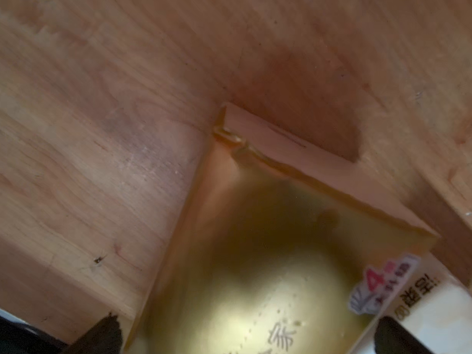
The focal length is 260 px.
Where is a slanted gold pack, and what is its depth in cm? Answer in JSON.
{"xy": [294, 248], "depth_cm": 7.8}
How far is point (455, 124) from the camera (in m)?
0.142
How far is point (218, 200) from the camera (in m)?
0.076
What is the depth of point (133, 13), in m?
0.116
